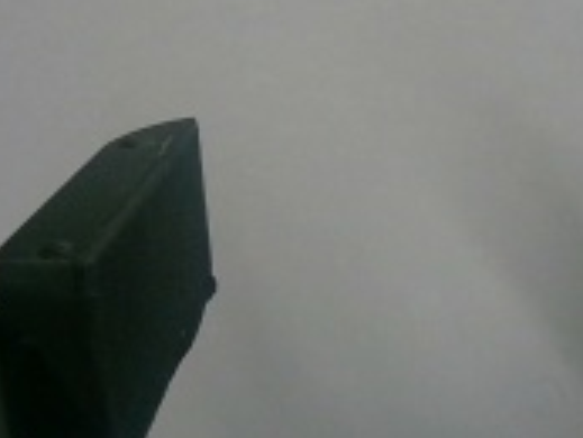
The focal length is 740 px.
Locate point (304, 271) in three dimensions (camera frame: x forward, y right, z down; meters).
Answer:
(0.163, 0.004, 0.011)

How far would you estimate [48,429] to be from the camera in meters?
0.080

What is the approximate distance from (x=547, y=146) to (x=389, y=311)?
1.88 inches

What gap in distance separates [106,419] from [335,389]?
0.261 feet

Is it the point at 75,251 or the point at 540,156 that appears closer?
the point at 75,251

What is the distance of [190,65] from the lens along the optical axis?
0.200 metres

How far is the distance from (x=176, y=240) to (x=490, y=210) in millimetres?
77

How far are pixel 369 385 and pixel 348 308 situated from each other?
0.017 m

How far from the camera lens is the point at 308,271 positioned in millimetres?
163

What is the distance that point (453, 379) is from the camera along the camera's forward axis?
14.1 centimetres

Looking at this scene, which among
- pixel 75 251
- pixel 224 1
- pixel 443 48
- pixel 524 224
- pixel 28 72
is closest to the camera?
pixel 75 251

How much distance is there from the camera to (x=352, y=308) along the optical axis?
6.12 inches

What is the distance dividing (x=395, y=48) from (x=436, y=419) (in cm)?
8.6

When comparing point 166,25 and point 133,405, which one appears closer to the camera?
point 133,405

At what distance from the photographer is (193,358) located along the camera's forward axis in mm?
169

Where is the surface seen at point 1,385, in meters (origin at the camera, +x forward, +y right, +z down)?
(0.067, -0.024, 0.014)

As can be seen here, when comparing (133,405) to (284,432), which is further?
(284,432)

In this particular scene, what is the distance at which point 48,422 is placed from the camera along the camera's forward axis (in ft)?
0.261

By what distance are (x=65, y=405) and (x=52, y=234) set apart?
1.7cm

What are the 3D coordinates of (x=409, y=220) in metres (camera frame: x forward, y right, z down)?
(0.156, 0.026, 0.000)

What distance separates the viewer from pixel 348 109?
17.3 centimetres

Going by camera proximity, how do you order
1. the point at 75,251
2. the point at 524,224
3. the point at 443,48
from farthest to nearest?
the point at 443,48 > the point at 524,224 > the point at 75,251

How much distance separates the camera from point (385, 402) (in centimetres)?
14.5
